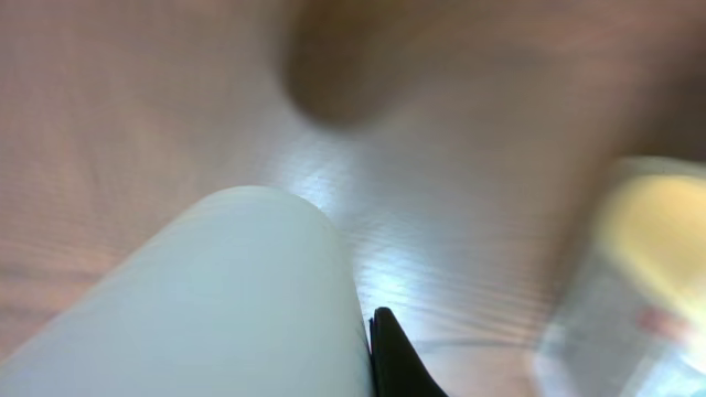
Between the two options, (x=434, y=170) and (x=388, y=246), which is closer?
(x=434, y=170)

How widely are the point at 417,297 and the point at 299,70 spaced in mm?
169

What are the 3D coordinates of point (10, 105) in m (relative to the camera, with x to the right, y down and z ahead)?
(-0.204, -0.056, 0.210)

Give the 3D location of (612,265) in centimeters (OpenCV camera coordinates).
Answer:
(17.2, 4.4, 23.8)

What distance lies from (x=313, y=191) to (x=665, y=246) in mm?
232

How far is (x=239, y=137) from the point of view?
213mm

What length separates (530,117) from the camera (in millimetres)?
204

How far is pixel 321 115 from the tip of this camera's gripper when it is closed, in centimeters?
14.0

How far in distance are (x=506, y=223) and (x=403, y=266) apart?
2.87 inches

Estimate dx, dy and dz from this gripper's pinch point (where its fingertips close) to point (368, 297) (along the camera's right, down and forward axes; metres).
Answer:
(0.010, 0.035, 0.159)

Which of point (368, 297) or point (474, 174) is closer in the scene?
point (474, 174)

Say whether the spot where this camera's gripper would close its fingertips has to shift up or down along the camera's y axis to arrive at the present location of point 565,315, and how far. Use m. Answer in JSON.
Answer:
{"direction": "down", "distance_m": 0.050}

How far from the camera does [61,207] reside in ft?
0.769

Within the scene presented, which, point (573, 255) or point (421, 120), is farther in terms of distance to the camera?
point (573, 255)

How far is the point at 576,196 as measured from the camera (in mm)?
221

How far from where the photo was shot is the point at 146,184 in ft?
0.743

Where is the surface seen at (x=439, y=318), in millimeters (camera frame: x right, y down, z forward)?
(60, 86, 259)

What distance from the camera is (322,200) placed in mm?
227

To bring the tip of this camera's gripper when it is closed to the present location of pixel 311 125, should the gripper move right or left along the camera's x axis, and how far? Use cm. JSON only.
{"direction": "left", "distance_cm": 2.5}

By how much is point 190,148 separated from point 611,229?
270mm

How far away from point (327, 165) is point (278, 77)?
0.057 meters

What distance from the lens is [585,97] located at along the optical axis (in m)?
0.199

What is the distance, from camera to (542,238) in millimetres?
233

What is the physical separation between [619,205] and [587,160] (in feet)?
0.129

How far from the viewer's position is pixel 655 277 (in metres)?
0.241
